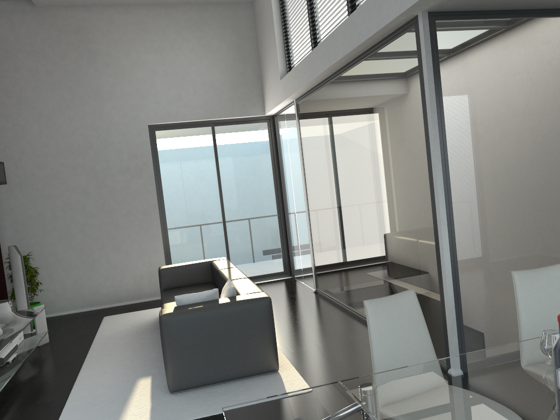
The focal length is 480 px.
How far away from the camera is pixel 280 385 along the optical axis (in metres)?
3.81

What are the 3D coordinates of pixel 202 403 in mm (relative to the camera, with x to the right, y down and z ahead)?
(-585, 1456, 3643)

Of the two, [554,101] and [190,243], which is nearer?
[554,101]

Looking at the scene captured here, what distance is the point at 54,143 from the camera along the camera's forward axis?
7.11 meters

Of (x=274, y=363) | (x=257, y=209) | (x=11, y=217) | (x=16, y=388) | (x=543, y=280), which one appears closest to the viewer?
(x=543, y=280)

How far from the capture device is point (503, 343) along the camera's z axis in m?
3.75

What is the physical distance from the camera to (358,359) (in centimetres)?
419

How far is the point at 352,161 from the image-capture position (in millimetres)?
5044

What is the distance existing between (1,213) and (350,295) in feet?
16.7

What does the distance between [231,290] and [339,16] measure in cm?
286

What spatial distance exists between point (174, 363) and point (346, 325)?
205 cm

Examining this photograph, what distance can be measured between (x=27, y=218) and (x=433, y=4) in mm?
6192

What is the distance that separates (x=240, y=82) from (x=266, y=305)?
15.5ft

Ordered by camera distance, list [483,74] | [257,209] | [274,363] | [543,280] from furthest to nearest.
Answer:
[257,209]
[274,363]
[483,74]
[543,280]

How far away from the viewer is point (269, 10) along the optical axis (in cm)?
683

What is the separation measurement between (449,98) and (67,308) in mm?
6164

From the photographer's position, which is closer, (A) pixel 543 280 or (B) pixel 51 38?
(A) pixel 543 280

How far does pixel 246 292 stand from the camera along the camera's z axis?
4.27 m

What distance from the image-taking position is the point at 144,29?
24.2ft

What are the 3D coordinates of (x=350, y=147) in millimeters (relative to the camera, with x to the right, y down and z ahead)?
(733, -647, 5058)

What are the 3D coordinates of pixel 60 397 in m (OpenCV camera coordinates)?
(-1.85, 1.58, 4.10)

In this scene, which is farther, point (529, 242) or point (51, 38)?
point (51, 38)

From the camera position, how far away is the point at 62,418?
3.66 meters
